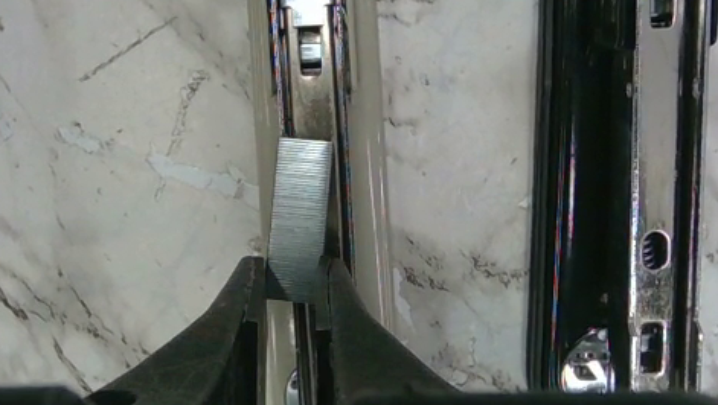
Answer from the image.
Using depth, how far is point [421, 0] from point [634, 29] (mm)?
53
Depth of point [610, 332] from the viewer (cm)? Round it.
17
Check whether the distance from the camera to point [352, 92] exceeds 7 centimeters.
Yes.
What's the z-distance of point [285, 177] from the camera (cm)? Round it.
14
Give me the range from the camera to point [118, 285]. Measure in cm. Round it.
19
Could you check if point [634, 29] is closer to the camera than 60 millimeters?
No.
